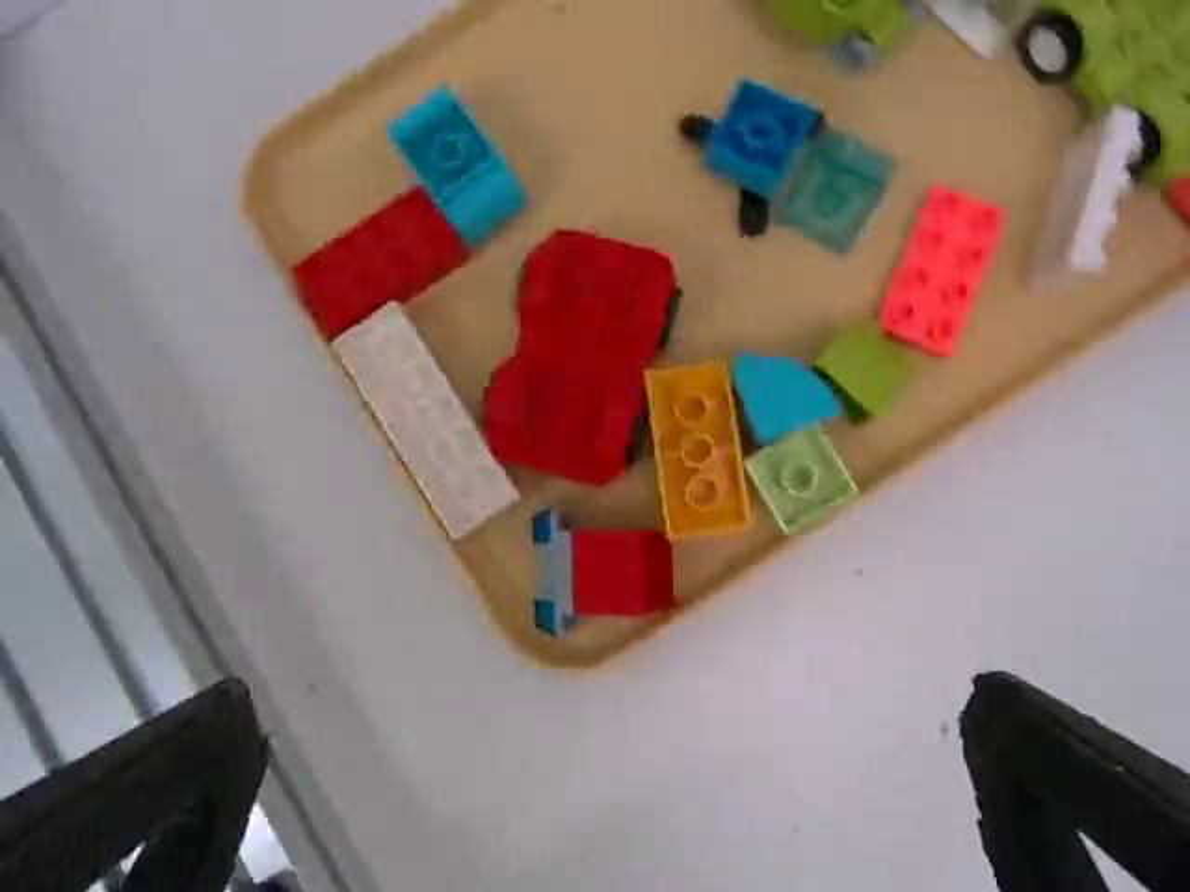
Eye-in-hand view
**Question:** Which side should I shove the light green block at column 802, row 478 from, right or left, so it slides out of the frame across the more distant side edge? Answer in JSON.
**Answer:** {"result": "right"}

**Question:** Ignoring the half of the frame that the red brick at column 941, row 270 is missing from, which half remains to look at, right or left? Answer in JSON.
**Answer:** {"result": "right"}

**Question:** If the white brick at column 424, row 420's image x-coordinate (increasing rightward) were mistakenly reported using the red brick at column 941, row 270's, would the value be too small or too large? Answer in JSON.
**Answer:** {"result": "too large"}

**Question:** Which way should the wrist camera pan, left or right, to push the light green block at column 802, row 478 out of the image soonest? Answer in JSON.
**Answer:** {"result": "left"}

